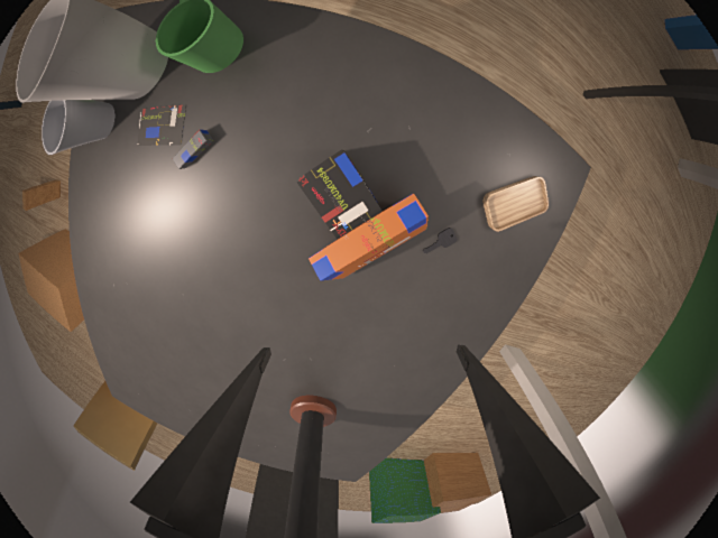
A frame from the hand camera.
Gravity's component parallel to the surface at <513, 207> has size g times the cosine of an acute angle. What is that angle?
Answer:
90 deg
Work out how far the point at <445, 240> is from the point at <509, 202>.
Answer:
10.5 cm
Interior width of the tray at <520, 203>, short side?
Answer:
4.7 cm
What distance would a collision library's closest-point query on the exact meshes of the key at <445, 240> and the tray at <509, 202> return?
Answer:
4.9 cm
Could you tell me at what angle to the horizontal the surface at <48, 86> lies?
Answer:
90 deg
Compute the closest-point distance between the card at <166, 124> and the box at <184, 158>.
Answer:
1.4 cm
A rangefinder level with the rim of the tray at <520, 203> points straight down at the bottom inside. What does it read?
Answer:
0.8 cm
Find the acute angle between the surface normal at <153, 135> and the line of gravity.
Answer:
0 deg
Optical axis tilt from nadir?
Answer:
25 deg
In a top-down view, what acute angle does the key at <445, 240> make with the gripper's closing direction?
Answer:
31 deg
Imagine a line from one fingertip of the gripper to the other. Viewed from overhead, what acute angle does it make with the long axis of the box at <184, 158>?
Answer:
31 deg
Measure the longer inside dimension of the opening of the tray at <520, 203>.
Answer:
9.5 cm
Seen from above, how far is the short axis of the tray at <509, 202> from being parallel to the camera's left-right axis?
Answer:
70 deg
